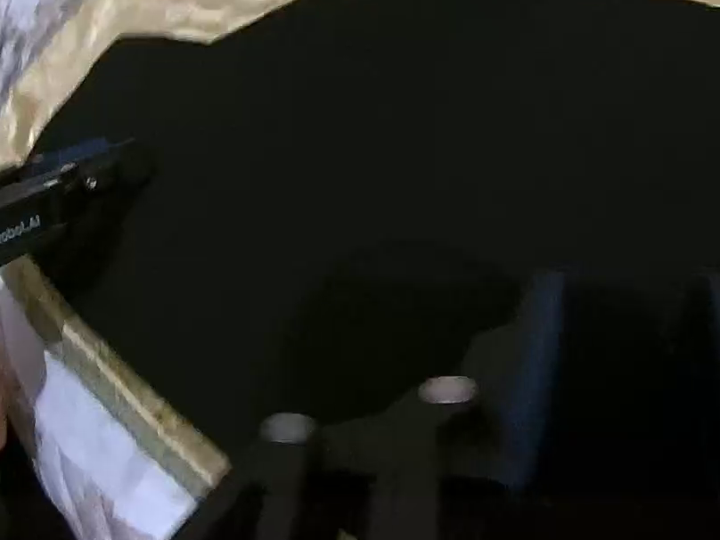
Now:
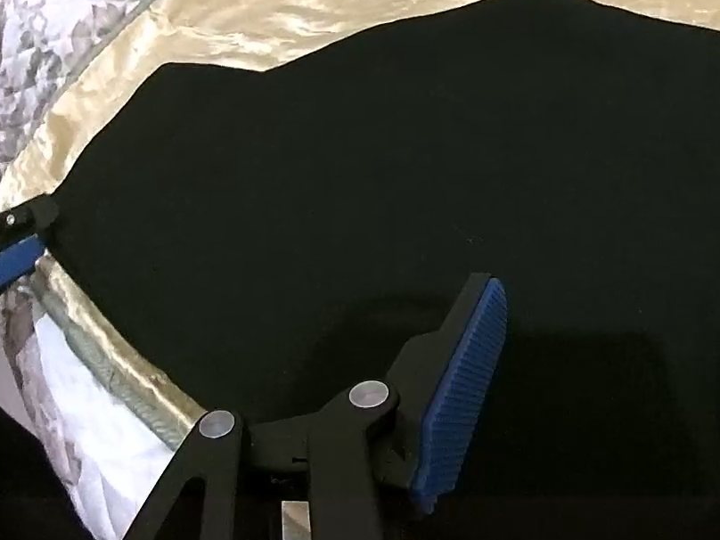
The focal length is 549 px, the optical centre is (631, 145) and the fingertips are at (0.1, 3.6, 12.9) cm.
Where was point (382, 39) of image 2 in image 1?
[320, 5]
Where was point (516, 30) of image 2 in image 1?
out of view
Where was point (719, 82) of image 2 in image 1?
[649, 46]
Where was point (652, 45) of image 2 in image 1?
[583, 7]
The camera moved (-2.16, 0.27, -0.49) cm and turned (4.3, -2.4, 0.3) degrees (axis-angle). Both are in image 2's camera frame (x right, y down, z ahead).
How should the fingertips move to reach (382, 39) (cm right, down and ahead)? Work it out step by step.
Match in image 1: (320, 5)
Lens distortion: too large to triangulate
Depth by eye: about 24.3 cm
Right of the camera: about -12.0 cm
Down from the camera: about -5.1 cm
Offset = (right, down, depth) - fingertips = (-12.0, -5.1, 24.3) - (0.1, 3.6, 12.9) = (-12.1, -8.7, 11.4) cm
Would the fingertips close on that exact spot? no
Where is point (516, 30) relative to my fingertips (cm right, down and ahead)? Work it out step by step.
Match in image 1: out of view, so can't triangulate
Depth by eye: about 23.1 cm
Right of the camera: about -5.0 cm
Down from the camera: about -5.0 cm
Offset = (right, down, depth) - fingertips = (-5.0, -5.0, 23.1) - (0.1, 3.6, 12.9) = (-5.1, -8.6, 10.2) cm
Would the fingertips close on that exact spot? no
